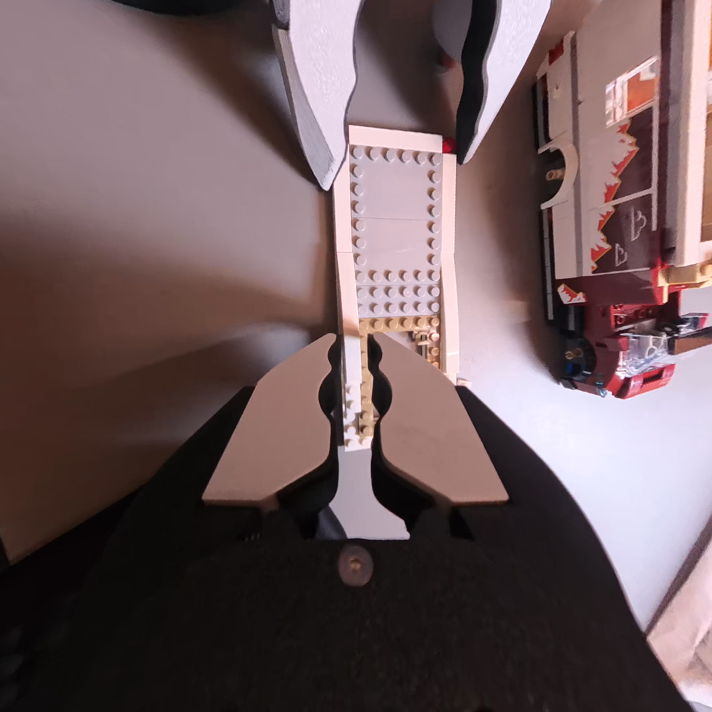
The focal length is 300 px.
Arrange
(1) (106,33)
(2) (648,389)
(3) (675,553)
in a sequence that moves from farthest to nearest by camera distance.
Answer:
(3) (675,553) > (2) (648,389) > (1) (106,33)

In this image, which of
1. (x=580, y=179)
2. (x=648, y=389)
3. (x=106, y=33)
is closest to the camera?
(x=106, y=33)

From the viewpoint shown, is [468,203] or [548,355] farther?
[548,355]

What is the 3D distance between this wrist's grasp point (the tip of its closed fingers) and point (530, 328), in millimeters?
119

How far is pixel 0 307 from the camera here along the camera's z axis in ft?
0.40

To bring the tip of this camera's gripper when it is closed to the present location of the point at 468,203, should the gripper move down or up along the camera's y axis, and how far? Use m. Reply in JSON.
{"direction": "up", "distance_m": 0.075}

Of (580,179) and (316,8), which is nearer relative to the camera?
(316,8)

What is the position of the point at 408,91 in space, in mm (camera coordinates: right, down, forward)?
(26, -130, 147)

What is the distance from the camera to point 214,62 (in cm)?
12.7

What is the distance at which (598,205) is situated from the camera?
144 mm

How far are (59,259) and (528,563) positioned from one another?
0.19 meters

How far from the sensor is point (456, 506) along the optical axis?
6.2 cm

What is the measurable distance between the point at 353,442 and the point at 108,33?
0.659 feet

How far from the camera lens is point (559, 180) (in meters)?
0.17

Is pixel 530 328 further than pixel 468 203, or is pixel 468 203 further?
pixel 530 328

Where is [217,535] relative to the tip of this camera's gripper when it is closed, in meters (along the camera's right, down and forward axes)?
(-0.026, 0.043, -0.087)

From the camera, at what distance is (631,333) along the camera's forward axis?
0.505 feet

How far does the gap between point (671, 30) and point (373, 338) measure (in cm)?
15.4

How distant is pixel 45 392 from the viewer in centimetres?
13.0

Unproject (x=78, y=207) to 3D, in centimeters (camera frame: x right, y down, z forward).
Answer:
(-11.5, -6.1, 12.3)

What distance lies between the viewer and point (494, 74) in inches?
4.69

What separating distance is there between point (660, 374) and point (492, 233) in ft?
0.41

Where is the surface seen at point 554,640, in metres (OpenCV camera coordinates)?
(0.028, 0.040, 0.042)

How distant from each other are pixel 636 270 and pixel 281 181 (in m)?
0.17

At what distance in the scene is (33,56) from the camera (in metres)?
0.11

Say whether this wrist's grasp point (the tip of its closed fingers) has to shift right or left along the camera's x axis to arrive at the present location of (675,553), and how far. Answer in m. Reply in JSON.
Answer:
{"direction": "right", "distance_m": 0.280}

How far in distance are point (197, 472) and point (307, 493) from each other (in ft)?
0.08
